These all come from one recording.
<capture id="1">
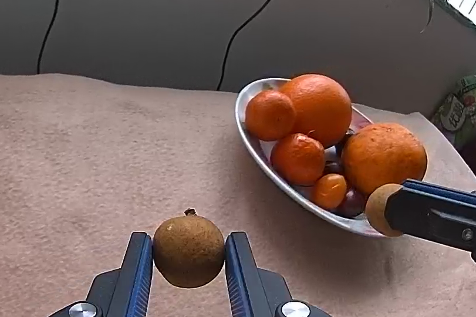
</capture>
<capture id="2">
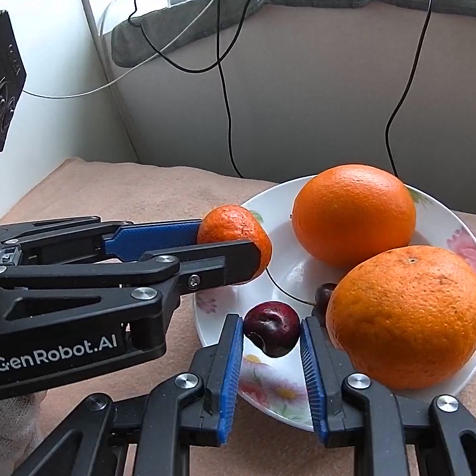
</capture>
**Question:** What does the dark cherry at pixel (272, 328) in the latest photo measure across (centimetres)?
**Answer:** About 2.3 centimetres.

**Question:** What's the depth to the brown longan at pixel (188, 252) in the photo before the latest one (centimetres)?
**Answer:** It's roughly 11.5 centimetres from the lens.

